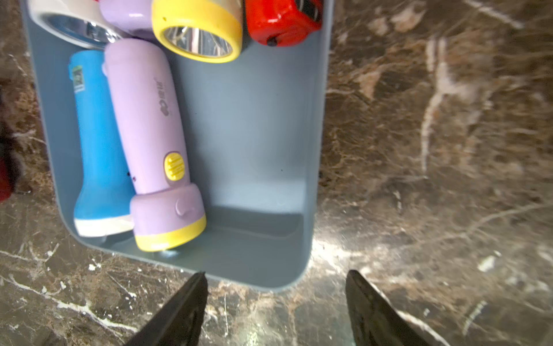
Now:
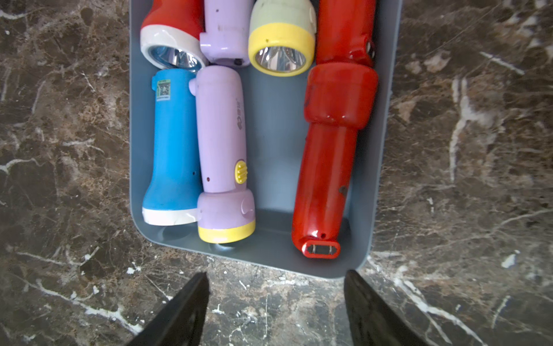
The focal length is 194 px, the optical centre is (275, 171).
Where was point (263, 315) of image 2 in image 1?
[222, 314]
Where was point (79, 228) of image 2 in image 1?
[37, 225]
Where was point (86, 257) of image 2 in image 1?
[49, 253]
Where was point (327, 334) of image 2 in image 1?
[287, 334]
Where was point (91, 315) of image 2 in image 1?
[63, 309]
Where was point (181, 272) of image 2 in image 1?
[139, 269]
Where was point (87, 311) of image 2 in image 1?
[59, 305]
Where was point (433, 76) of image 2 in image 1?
[403, 37]
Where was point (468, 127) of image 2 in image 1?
[445, 104]
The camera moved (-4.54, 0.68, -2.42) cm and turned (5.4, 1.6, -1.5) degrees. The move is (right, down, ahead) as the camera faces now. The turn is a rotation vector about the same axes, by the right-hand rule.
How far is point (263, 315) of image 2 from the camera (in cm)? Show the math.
In image 1: (222, 314)
Lens distortion: small, but non-square pixels can throw off triangulation
Depth ≈ 19.2 cm
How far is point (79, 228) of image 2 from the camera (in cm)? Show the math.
In image 1: (37, 225)
Lens distortion: small
With the camera's turn undone = (37, 225) rotated by (-5.4, -1.6, 1.5) degrees = (14, 241)
Parallax in x = 14 - 79 = -65 px
Pixels from centre = 14 - 275 = -261 px
Depth = (focal length · move right - pixels from centre · move ahead) / parallax = (194 · (-4.54) - (-261) · (-2.42)) / (-65) = (-880.76 - 631.62) / (-65) = -1512.38 / (-65) = 23.3 cm
